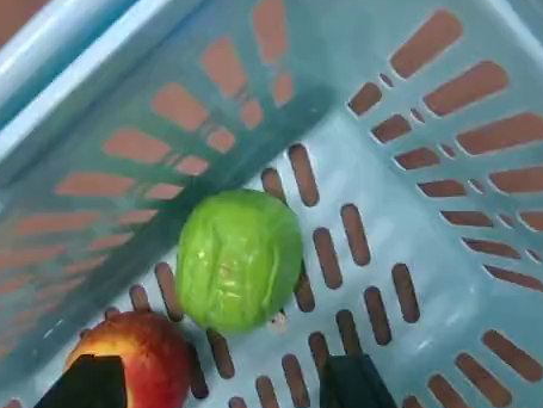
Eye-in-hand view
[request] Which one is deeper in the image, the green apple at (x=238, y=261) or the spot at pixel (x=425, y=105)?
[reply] the green apple at (x=238, y=261)
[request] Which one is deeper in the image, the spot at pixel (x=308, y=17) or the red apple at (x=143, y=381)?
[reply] the red apple at (x=143, y=381)
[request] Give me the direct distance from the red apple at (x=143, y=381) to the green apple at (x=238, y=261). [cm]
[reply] 8.1 centimetres
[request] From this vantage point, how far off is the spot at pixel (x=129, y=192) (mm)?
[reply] 186 millimetres
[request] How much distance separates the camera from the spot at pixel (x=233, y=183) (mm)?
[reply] 277 millimetres
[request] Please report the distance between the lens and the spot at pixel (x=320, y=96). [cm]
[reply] 25.1 centimetres
